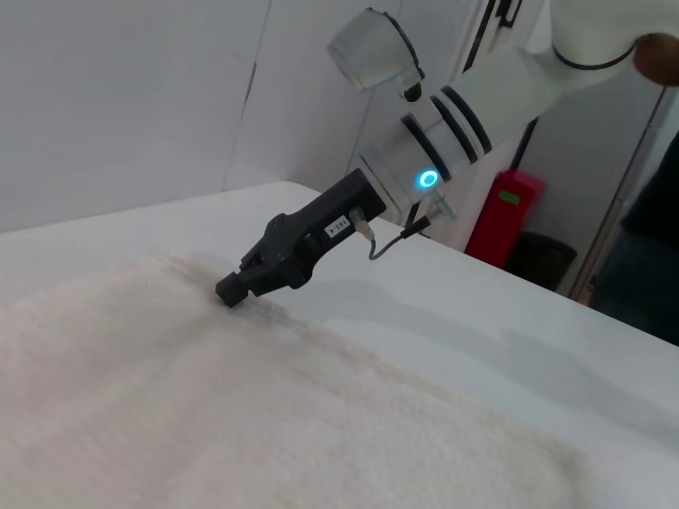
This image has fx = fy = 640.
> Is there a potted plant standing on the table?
No, there isn't one.
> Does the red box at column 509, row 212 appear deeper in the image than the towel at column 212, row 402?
yes
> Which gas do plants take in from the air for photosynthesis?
Carbon dioxide
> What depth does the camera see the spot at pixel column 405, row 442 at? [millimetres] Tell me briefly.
Maybe 413 mm.
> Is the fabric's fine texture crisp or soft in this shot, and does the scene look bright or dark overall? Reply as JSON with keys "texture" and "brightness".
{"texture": "soft", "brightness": "bright"}
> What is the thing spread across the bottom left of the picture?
It is a pale, fuzzy cloth that looks like a towel or blanket.
